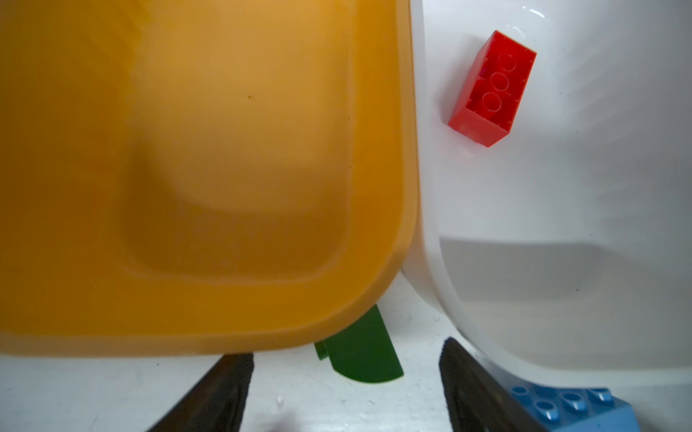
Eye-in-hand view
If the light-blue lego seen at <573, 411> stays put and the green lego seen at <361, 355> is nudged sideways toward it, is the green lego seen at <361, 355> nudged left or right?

Right

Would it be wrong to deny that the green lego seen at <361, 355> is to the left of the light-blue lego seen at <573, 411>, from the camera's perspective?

Yes

